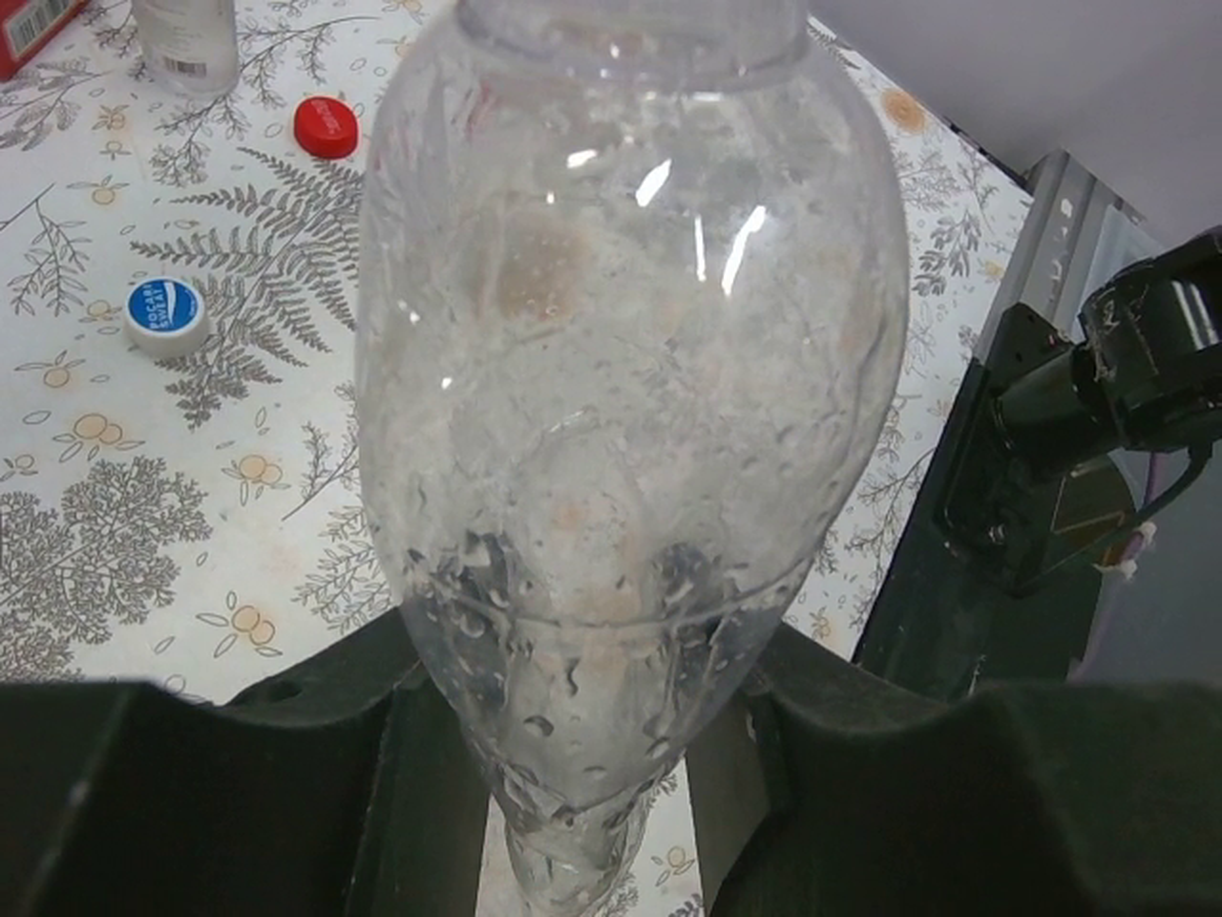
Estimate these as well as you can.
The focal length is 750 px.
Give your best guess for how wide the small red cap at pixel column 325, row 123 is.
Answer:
1.1 in
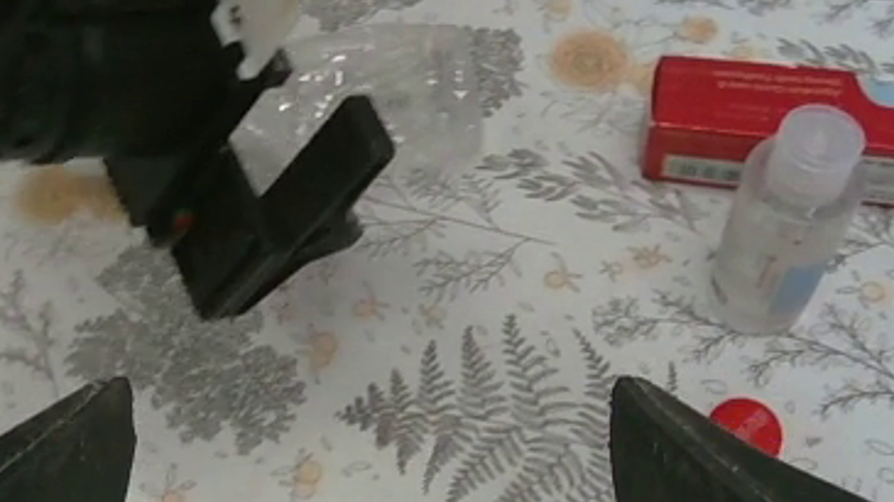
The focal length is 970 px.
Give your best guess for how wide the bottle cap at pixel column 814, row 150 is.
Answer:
1.1 in
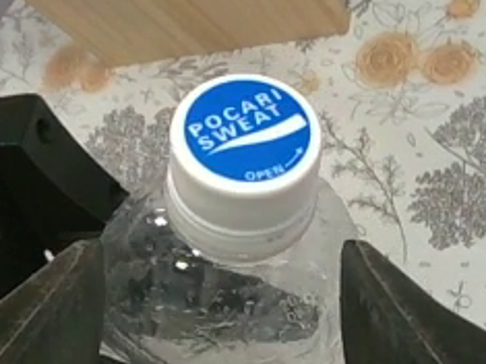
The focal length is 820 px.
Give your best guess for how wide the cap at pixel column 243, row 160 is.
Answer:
1.1 in
